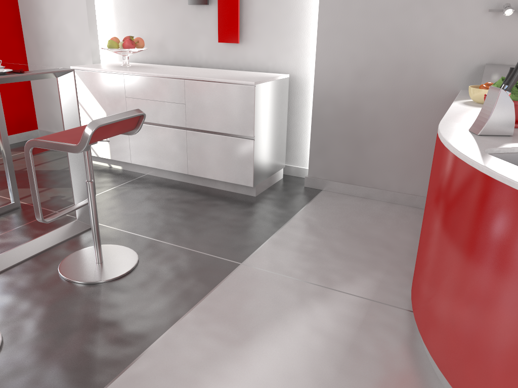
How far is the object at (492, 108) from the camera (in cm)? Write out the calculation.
Edge pixels: (491, 86), (491, 135)
True size ≈ 19.1 cm
Size in pixels = 135 − 86 = 49 px
Focal length ≈ 450 px
Depth = focal length × true size / size in pixels = 450 × 19.1 / 49 = 175.4 cm
